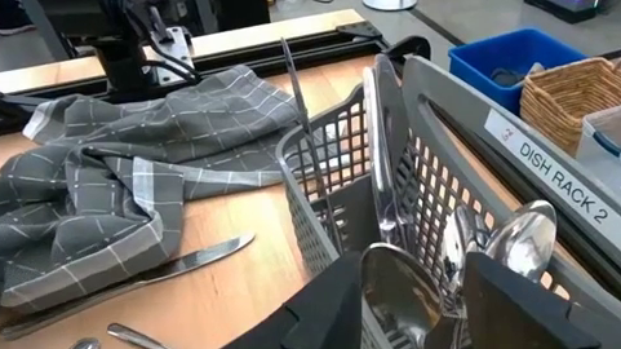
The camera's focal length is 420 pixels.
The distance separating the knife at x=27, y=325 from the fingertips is 40 centimeters.
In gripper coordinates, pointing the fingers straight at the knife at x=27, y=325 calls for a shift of 30 centimeters to the left and 17 centimeters down.
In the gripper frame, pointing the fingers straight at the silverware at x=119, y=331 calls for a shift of 22 centimeters to the left and 17 centimeters down.
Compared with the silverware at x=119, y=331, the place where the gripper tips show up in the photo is higher.
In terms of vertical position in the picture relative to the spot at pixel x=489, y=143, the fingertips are further down.
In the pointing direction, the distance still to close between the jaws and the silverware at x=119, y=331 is 19 centimeters.
